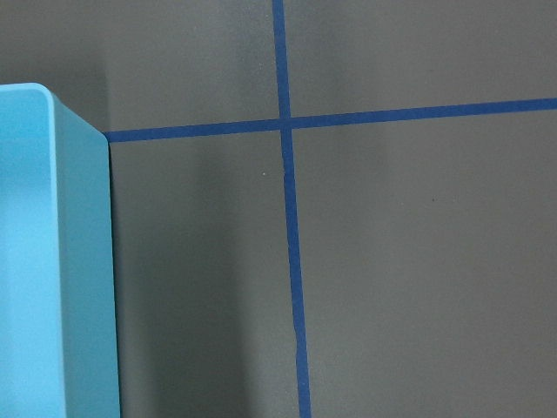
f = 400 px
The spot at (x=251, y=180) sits 37.1 cm from the camera.
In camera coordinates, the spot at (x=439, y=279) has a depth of 36.3 cm.
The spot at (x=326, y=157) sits 37.0 cm from the camera.
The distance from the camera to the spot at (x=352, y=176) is 36.9 cm.
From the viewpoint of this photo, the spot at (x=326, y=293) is 36.5 cm away.
